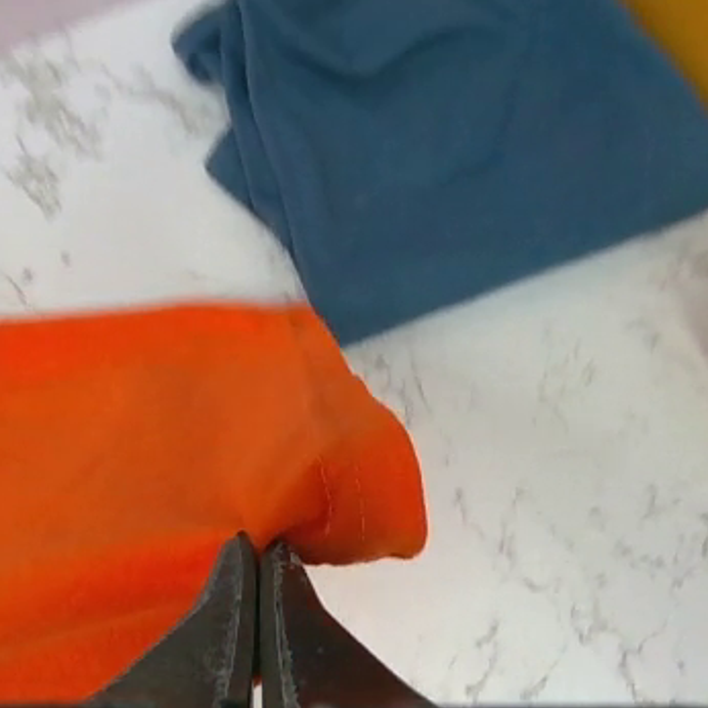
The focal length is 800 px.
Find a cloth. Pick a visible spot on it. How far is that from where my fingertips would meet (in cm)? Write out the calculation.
Where the fingertips would meet: at (259, 559), depth ≈ 14.9 cm
Cloth: at (459, 123), depth ≈ 46.5 cm
Ahead = object depth - fingertip depth = 46.5 - 14.9 = 31.6 cm
Right of the fingertips ≈ 11.2 cm
Down from the fingertips ≈ -21.0 cm
Straight-line distance = √(ahead² + right² + down²) = √(31.6² + 11.2² + (-21.0)²) = 39.6 cm
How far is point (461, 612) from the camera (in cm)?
41.1
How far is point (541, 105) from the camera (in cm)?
45.8
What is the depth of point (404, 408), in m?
0.44
